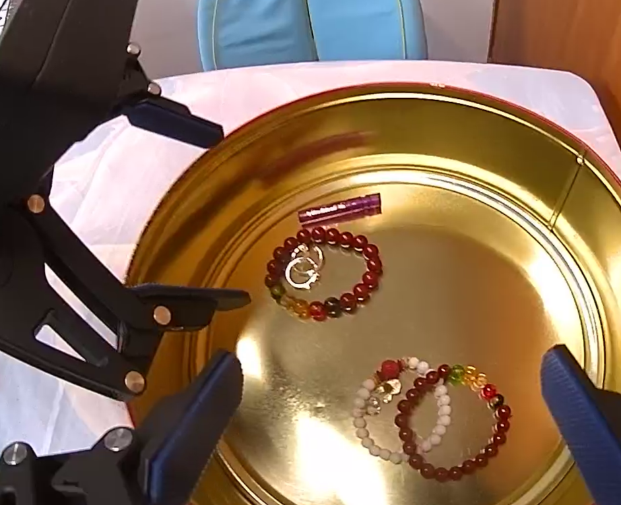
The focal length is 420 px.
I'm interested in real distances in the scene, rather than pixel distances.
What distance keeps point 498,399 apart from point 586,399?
139mm

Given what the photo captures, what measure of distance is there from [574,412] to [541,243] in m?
0.19

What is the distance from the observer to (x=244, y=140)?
0.24 meters

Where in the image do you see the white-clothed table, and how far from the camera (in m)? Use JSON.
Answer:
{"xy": [108, 169], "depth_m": 0.390}

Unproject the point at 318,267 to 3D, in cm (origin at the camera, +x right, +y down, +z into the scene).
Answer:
(0.5, 1.0, 27.0)

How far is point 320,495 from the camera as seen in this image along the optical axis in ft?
0.64

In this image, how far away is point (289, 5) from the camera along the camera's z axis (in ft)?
2.18

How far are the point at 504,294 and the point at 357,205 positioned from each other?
116mm

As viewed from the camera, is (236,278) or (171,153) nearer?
(236,278)

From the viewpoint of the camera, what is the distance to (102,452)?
0.07 meters

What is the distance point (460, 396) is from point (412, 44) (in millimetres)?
616

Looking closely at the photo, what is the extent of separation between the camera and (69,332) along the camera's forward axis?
11.7cm

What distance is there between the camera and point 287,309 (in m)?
0.26

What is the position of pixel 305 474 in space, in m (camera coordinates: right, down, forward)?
(-0.008, 0.121, 0.204)

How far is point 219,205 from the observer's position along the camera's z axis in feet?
0.86

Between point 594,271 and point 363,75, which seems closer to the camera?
point 594,271

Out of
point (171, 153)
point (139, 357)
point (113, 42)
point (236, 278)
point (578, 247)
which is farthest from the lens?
point (171, 153)

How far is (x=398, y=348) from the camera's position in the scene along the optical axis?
232mm
